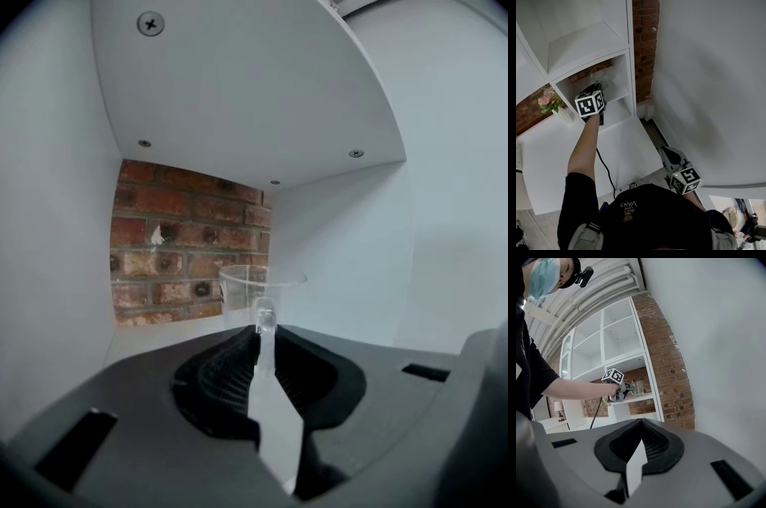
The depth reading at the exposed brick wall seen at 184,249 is 28.7 cm.
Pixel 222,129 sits 11.5 cm from the camera.
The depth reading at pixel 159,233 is 25.7 cm.
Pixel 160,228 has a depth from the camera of 25.7 cm.
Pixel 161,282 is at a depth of 26.7 cm.
